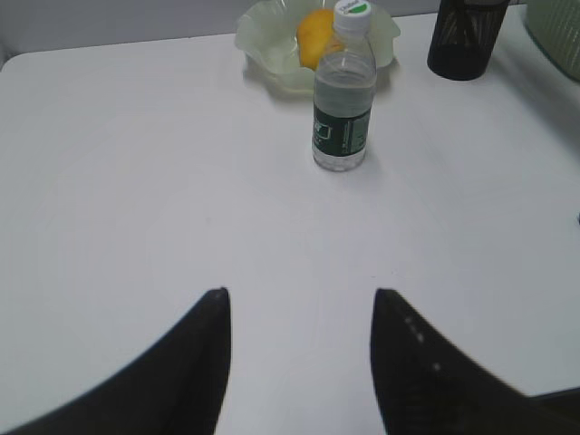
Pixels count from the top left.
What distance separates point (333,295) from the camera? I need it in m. about 0.383 metres
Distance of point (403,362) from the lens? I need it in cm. about 9.0 centimetres
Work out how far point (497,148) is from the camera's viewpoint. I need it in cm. about 50.2 centimetres
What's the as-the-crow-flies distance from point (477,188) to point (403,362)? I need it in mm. about 413 millimetres
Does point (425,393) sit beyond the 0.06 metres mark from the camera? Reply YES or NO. YES
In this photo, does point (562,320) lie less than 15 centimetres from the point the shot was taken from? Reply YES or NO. NO
